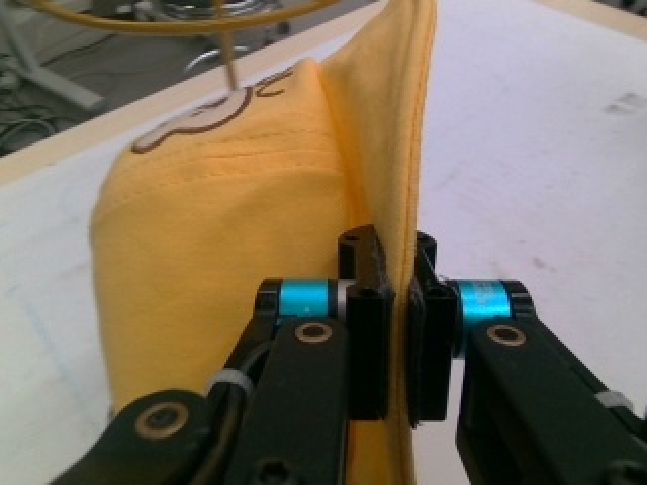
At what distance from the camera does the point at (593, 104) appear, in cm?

Maybe 42.1 centimetres.

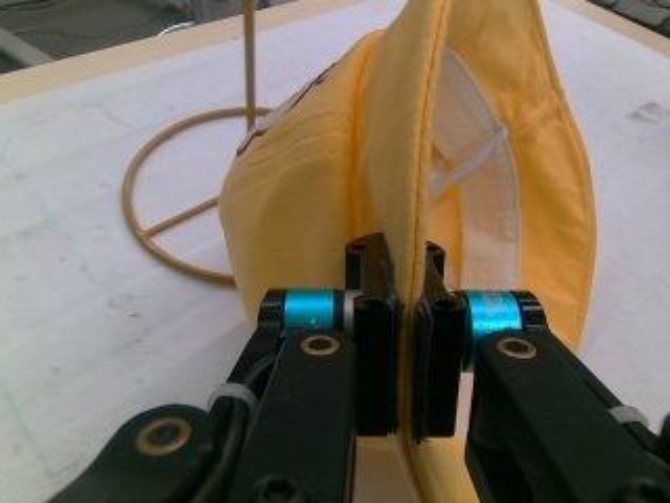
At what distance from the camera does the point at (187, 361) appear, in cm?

Maybe 21.9 centimetres.

